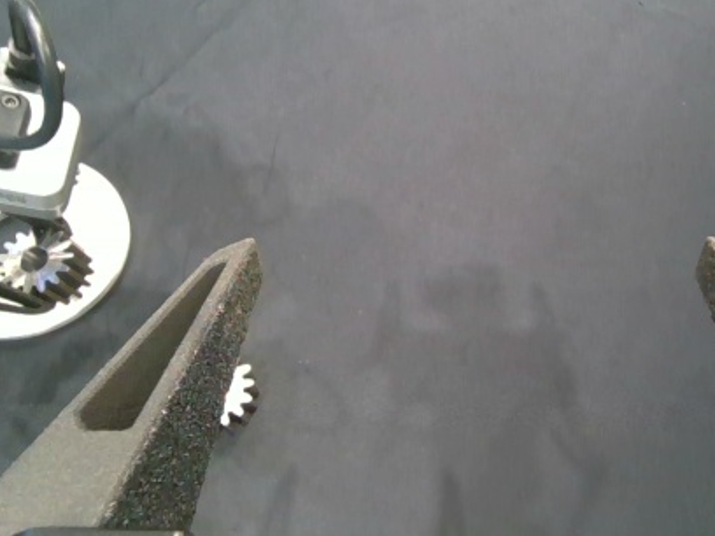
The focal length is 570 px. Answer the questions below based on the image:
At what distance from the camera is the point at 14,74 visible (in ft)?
0.876

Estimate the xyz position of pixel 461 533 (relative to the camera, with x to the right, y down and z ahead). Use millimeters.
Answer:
(68, 173, 360)

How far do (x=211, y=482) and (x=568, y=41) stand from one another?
1.617ft

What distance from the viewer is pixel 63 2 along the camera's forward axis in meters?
0.517

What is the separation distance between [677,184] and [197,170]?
0.406 metres

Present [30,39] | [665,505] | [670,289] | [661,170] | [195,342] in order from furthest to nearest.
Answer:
[661,170] → [670,289] → [665,505] → [30,39] → [195,342]

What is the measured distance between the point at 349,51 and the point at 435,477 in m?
0.365

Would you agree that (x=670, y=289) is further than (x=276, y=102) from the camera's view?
No

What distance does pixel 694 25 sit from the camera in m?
0.557

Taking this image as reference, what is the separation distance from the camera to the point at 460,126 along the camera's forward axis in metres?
0.487

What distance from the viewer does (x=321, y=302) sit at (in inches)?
16.49

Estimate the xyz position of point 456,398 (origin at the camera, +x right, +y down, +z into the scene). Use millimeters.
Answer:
(70, 92, 395)

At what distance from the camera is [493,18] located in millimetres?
541

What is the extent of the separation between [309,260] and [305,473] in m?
0.152

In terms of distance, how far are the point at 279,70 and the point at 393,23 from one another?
118mm

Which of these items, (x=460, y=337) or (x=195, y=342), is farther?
(x=460, y=337)

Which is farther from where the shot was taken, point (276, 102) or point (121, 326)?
point (276, 102)

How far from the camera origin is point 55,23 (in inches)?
19.94

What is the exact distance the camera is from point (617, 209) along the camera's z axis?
46.3 centimetres

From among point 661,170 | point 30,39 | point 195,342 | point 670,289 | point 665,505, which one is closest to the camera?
point 195,342

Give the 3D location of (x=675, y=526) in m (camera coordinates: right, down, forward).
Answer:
(0.220, 0.180, 0.364)

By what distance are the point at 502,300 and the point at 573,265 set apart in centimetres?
7.0

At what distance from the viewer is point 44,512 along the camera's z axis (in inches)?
2.81
